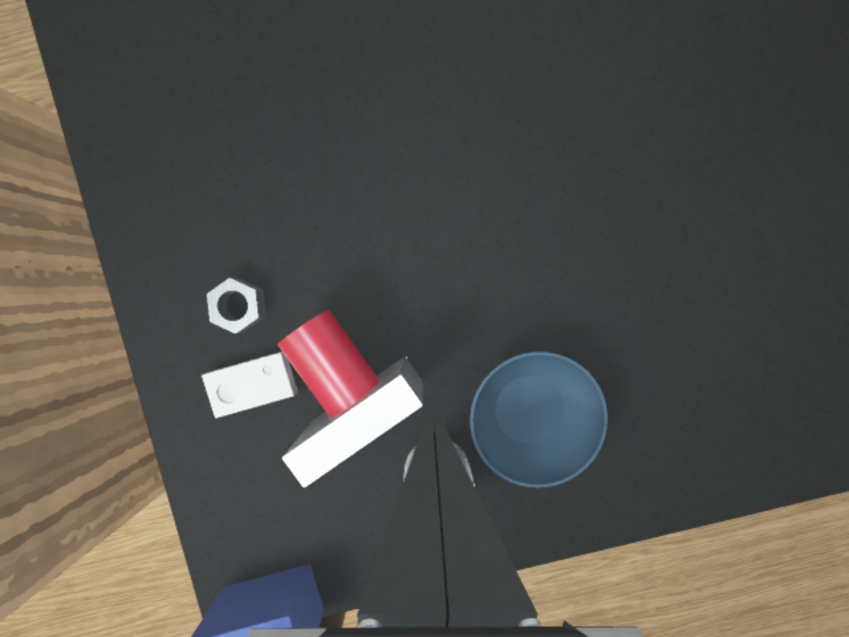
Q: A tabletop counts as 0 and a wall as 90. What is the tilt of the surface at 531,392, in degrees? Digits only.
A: 0
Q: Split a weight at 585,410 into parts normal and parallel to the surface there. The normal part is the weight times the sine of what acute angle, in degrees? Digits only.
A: 39
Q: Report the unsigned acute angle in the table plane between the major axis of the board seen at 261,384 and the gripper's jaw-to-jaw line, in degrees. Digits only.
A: 17
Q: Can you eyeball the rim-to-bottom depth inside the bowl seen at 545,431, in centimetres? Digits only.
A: 3.2
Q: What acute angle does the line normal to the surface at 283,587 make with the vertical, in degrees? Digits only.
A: 90
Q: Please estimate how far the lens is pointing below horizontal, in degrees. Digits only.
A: 86
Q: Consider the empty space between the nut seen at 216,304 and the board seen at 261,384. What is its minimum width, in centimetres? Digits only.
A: 2.5
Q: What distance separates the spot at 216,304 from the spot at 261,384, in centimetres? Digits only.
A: 7.3
